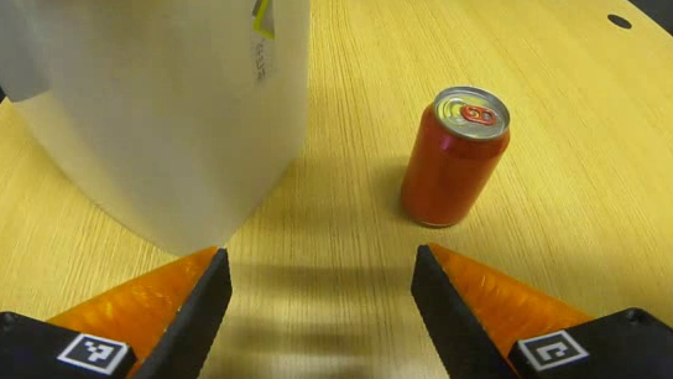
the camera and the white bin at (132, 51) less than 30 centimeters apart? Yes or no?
yes
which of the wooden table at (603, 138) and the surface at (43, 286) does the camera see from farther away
wooden table at (603, 138)
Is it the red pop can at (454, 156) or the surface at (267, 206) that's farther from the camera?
surface at (267, 206)
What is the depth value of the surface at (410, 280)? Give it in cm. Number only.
27.3
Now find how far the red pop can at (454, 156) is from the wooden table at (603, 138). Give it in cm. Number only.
25.4
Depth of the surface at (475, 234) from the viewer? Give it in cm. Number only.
29.5
